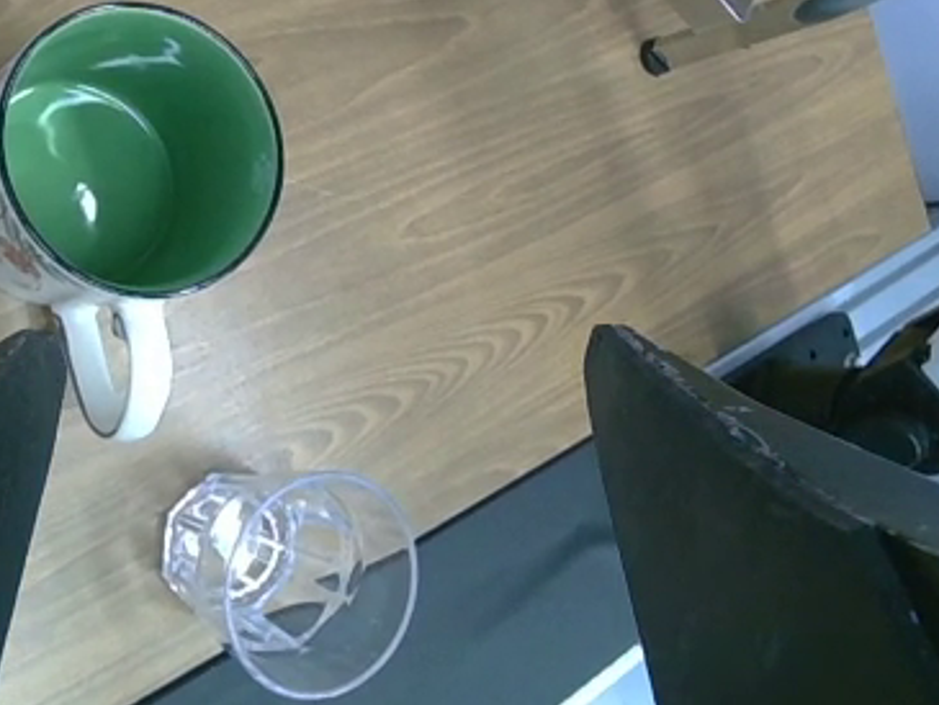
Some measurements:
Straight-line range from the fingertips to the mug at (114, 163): 30.1 cm.
